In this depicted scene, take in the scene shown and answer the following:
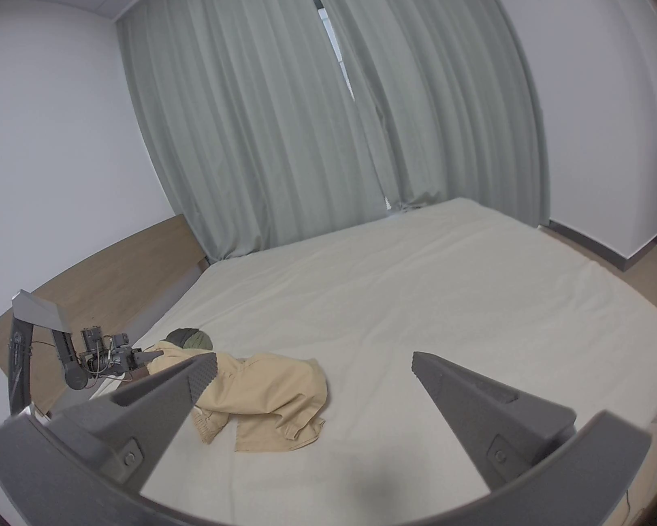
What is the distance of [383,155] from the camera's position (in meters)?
1.190

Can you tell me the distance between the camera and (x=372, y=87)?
99.5 centimetres

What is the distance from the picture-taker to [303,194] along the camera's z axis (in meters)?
1.331

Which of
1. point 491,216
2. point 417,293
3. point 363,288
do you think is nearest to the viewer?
point 417,293

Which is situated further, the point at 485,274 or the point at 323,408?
the point at 485,274

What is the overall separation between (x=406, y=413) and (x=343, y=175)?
49.75 inches

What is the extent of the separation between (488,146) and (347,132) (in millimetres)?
936

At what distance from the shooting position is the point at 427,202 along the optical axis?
4.308 feet

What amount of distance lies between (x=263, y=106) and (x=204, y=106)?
44.0cm

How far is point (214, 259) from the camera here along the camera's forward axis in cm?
154.7

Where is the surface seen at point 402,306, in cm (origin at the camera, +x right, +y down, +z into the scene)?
(21.8, 12.8, 59.8)

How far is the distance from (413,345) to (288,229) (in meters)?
1.190

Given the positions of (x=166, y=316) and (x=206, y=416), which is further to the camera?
(x=166, y=316)

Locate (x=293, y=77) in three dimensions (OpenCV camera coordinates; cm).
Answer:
(-19.6, -111.5, 98.5)

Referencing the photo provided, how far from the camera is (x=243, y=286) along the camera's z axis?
41.02 inches

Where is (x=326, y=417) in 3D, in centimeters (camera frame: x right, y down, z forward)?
(0.0, 31.6, 37.8)

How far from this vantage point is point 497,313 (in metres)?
0.446

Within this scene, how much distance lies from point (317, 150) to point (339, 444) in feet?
4.456

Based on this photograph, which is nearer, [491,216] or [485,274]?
[485,274]

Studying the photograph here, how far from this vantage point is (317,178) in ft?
4.254

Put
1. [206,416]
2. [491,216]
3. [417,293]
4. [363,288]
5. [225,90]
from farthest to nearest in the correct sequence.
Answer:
[225,90] → [491,216] → [363,288] → [417,293] → [206,416]

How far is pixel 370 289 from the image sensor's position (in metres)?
0.718

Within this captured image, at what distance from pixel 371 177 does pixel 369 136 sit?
9.95 inches
